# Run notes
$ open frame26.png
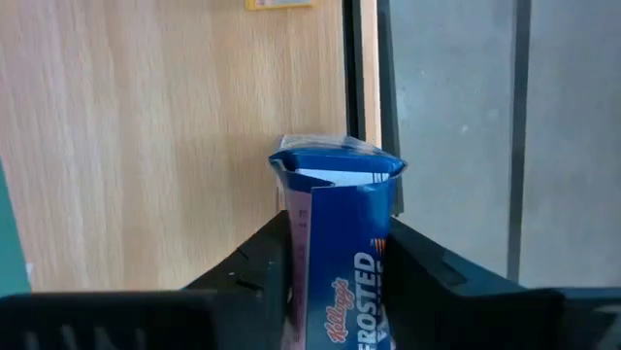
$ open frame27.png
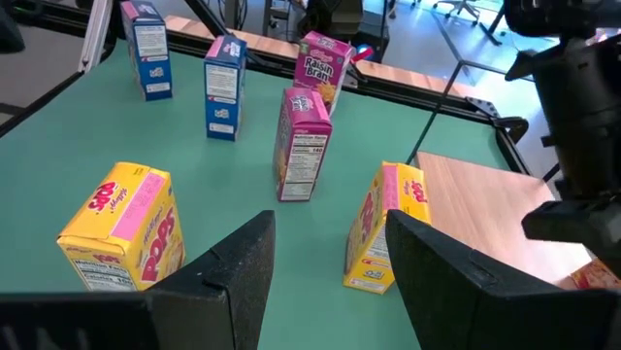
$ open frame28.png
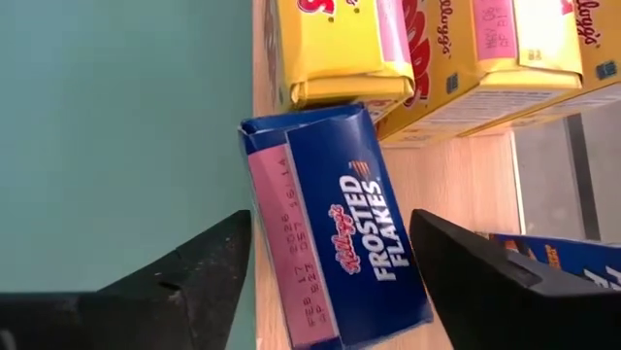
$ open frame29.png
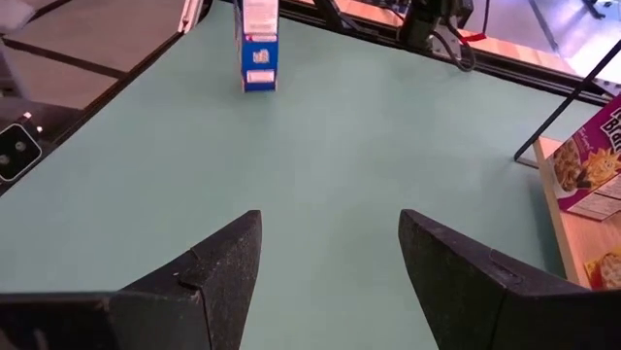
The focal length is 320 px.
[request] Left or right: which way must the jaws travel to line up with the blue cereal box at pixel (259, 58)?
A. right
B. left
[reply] B.
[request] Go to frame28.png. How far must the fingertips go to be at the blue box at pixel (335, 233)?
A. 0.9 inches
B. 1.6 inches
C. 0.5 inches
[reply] A.
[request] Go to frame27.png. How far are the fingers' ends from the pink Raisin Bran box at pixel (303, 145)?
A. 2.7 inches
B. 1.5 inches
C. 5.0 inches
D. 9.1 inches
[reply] D.
